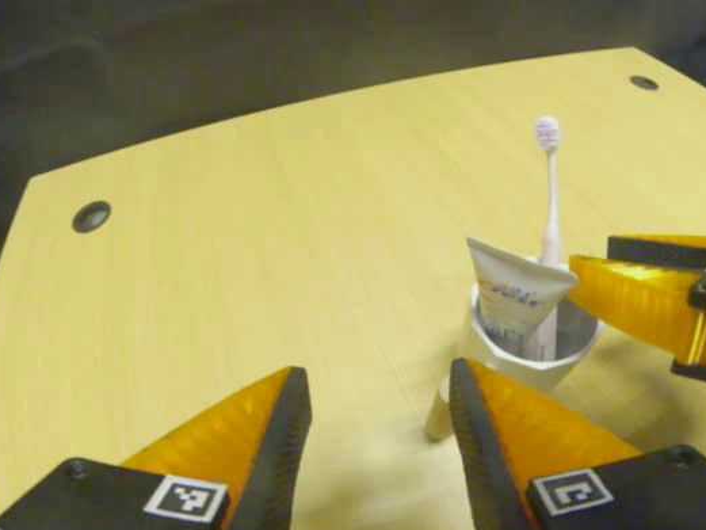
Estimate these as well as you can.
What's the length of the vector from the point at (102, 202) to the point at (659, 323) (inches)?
21.7 in
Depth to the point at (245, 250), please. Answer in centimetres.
38.4 cm
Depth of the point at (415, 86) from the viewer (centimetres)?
58.7 cm
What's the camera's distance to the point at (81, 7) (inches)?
14.2 in
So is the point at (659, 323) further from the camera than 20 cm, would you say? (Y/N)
N
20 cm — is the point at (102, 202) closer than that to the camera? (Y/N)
N
